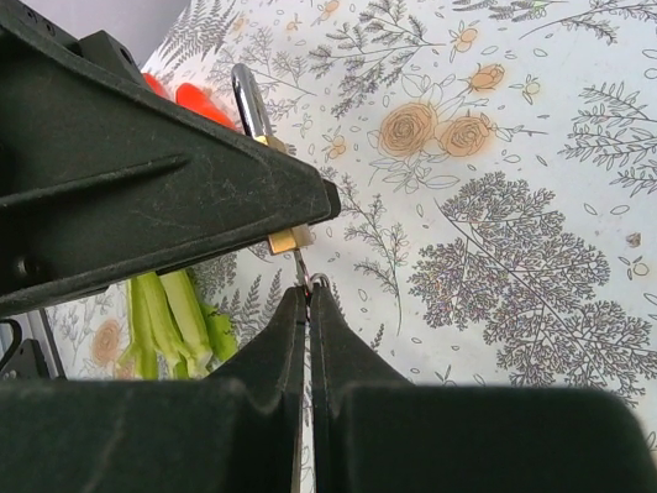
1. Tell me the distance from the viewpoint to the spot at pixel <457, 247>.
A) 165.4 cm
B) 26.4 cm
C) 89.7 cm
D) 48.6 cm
B)
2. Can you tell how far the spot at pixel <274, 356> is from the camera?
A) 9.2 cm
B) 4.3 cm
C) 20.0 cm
A)
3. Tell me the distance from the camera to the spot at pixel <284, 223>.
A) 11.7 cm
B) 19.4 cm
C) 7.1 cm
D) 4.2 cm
A)
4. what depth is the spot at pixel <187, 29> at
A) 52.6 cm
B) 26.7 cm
A)
